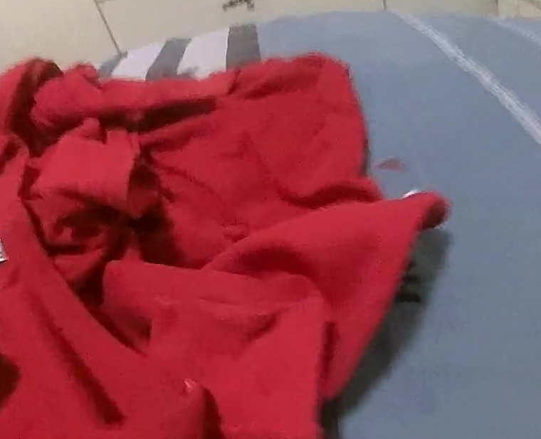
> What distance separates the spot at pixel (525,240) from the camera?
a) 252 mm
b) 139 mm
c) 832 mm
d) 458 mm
a) 252 mm
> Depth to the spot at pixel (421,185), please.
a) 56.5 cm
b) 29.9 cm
b) 29.9 cm
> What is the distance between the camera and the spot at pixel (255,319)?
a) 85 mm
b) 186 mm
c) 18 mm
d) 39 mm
b) 186 mm
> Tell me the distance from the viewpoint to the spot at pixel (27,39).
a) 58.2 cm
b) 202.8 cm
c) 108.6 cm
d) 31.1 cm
c) 108.6 cm
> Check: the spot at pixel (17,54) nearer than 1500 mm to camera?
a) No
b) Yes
b) Yes
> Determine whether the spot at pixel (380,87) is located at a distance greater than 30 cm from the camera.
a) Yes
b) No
a) Yes
